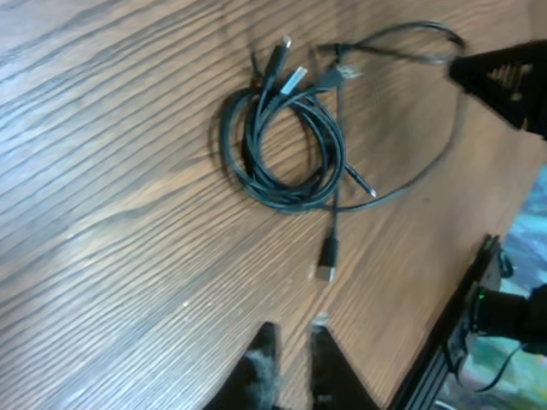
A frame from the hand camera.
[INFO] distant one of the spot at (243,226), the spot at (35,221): the spot at (243,226)
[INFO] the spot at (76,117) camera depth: 22.1 centimeters
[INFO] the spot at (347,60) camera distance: 37.5 centimeters
